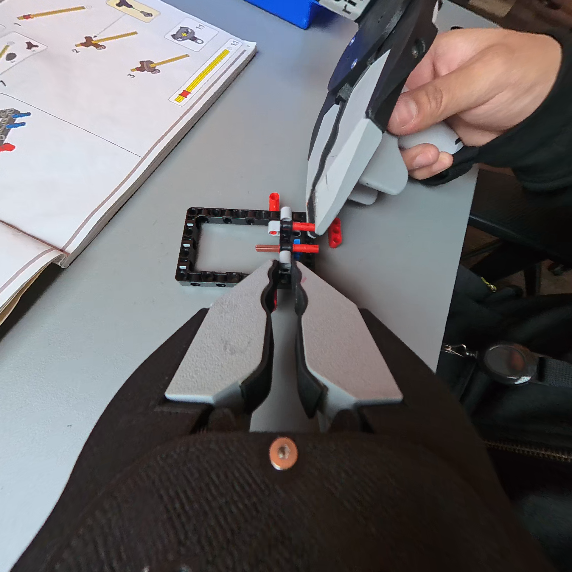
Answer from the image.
[request] Is the spot at (303, 216) more in the foreground than the spot at (373, 354)? Format: JSON
[reply] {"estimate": false}
[request] Checking: how far is the spot at (239, 119) from my camera right now? (in inches) Format: JSON
[reply] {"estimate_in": 8.4}
[request] I want to know how far the spot at (303, 216) is from the spot at (239, 119). (in inches) Format: JSON
[reply] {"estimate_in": 4.7}
[request] Estimate the real-world distance between the spot at (373, 354) and the spot at (21, 363). (in inches) Format: JSON
[reply] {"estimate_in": 7.0}
[request] Let me know the depth of the spot at (47, 78). (in inches) Format: JSON
[reply] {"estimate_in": 7.3}
